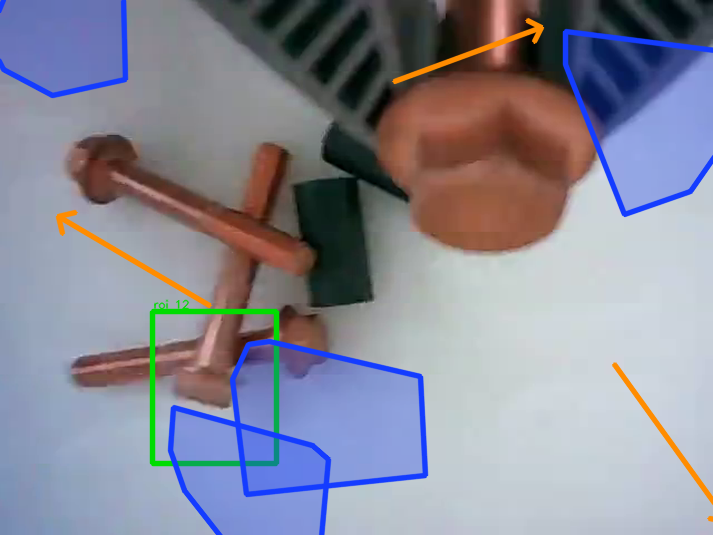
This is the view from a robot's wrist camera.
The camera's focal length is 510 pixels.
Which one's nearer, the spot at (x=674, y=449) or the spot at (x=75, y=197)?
The spot at (x=75, y=197).
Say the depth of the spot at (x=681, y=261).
0.321 meters.
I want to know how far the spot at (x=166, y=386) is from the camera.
0.285 meters.
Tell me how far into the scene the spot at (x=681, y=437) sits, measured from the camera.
0.322 meters.
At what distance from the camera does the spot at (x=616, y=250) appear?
0.316 meters.
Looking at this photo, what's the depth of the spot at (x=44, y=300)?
0.277 meters.
